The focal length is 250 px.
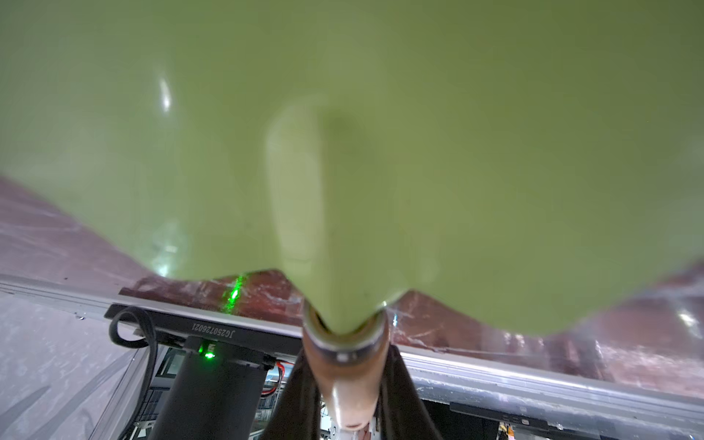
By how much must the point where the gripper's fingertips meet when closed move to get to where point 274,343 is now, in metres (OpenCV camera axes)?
(-0.051, 0.027, 0.070)

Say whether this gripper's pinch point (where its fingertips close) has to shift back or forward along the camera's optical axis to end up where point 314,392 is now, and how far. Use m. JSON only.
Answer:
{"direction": "back", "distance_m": 0.039}

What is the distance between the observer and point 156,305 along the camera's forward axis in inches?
6.72

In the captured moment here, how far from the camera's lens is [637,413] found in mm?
164

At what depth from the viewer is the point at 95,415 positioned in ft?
1.254

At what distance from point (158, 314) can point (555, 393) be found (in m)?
0.272

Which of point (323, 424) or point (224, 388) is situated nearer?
point (323, 424)

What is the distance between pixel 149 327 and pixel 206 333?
4.4 cm

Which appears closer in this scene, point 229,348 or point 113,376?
point 229,348

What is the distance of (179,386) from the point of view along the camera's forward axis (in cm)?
18.0

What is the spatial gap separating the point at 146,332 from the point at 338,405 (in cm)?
18.4

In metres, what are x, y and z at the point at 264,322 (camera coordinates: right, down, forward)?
(-0.054, 0.061, 0.155)

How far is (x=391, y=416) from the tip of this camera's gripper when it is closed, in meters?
0.047

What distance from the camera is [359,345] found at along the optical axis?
0.199ft

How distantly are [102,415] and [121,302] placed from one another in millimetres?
384

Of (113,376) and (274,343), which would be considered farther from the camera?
(113,376)

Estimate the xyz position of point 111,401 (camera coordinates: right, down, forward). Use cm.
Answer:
(-39.0, 27.8, 40.0)

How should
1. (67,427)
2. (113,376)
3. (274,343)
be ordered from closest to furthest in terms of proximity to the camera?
(274,343) < (67,427) < (113,376)

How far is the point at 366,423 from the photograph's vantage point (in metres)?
0.060

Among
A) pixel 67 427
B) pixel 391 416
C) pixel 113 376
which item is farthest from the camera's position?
pixel 113 376

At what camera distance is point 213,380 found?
178 millimetres

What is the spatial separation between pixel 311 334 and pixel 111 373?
557 mm

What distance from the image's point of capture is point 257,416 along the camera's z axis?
36.4 centimetres

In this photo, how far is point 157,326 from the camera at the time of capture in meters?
0.180

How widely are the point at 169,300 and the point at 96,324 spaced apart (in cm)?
36.1

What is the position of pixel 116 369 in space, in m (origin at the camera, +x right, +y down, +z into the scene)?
(-0.393, 0.237, 0.413)
